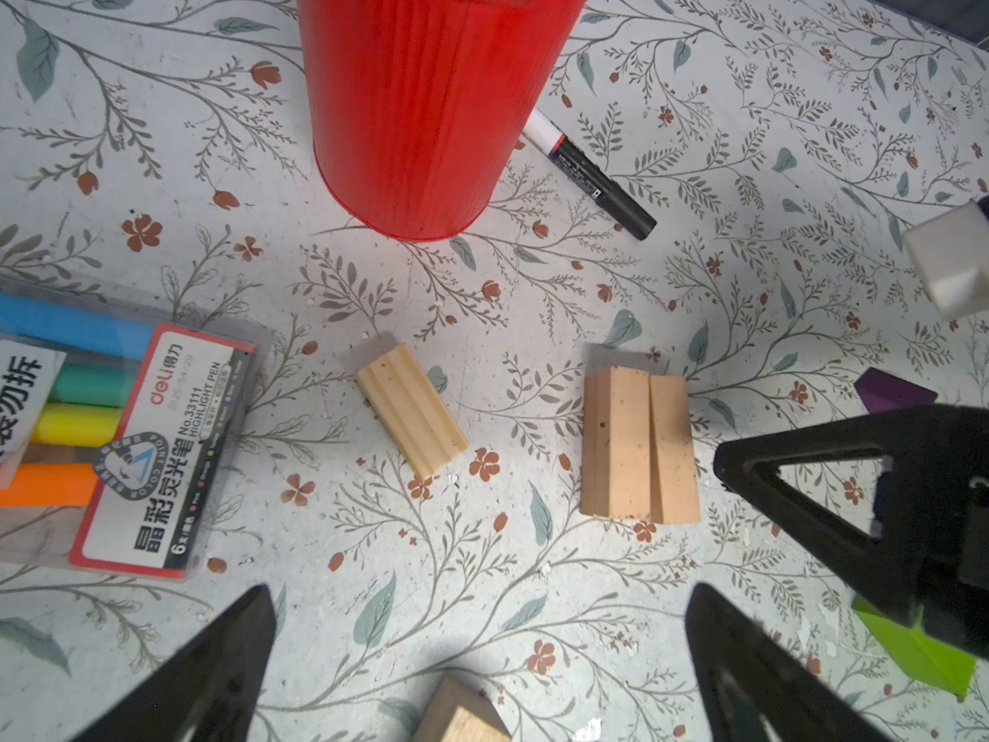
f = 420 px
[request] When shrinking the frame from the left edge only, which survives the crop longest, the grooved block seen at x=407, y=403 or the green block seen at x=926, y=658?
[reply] the green block
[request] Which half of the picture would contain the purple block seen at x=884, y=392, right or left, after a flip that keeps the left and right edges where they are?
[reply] right
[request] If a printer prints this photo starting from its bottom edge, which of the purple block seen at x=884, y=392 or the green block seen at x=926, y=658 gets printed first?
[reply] the green block
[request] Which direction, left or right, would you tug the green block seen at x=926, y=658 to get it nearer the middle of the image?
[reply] left
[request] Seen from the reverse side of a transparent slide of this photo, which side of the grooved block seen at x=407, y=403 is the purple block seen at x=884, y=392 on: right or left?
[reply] left
